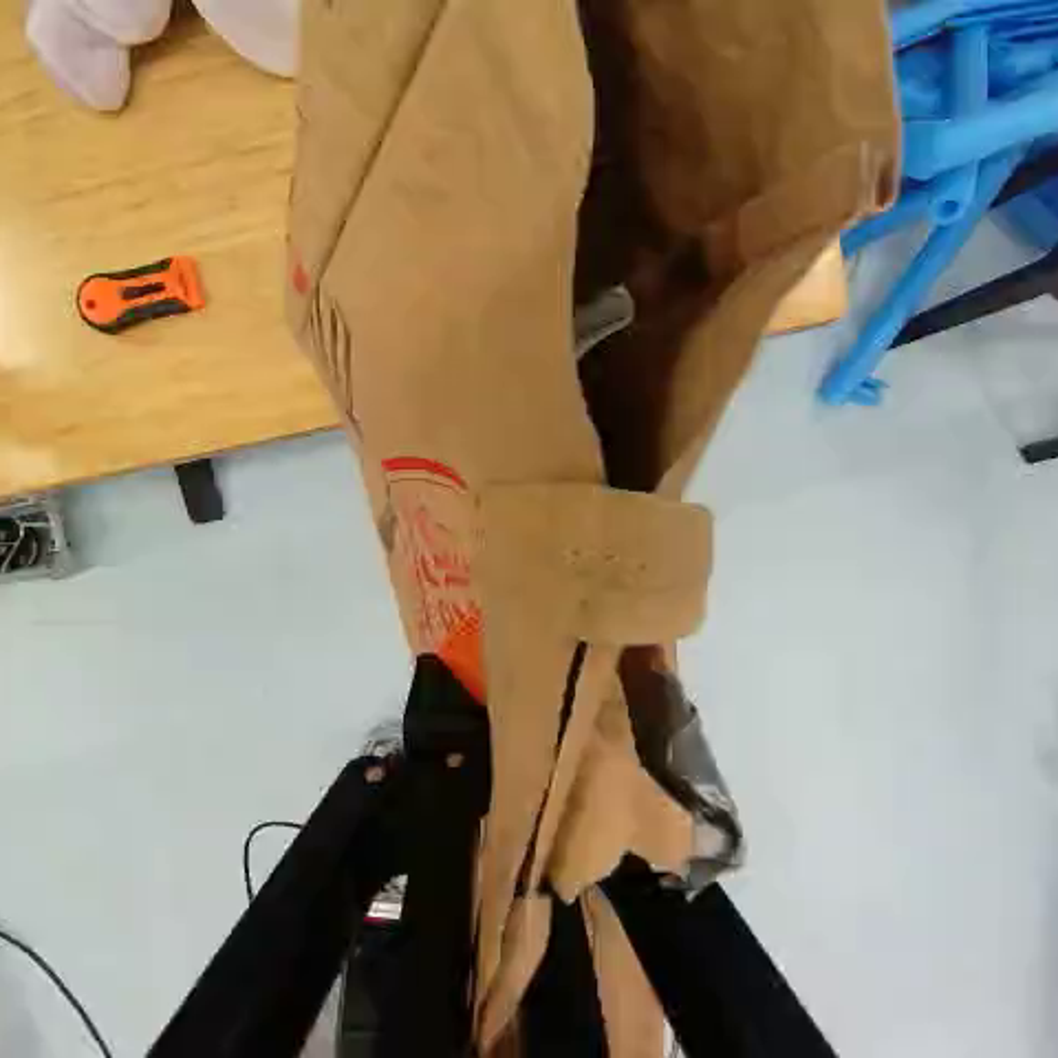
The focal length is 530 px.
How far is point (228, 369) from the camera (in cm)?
47.0
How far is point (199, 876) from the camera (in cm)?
124.3
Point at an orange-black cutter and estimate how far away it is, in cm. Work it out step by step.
Pixel: (142, 294)
Edges: (78, 310), (200, 283)
Size in pixels = √((200 − 78)² + (310 − 283)²) = 125 px
True size ≈ 10.8 cm
Depth = focal length × true size / size in pixels = 530 × 10.8 / 125 = 45.8 cm
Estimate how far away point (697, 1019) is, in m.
0.087
